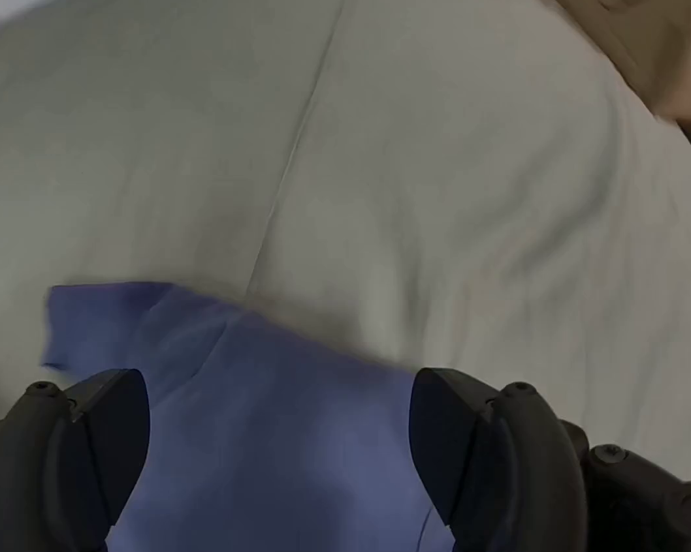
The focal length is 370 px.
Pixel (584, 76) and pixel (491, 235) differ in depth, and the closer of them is pixel (491, 235).
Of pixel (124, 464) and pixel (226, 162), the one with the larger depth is pixel (226, 162).
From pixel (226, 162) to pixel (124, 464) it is 224 mm.
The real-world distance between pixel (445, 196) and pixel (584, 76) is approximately 266 mm.
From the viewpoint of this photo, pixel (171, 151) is 263 mm away.
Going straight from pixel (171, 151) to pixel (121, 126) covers 75 mm.
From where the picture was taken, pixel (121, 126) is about 277 mm away.
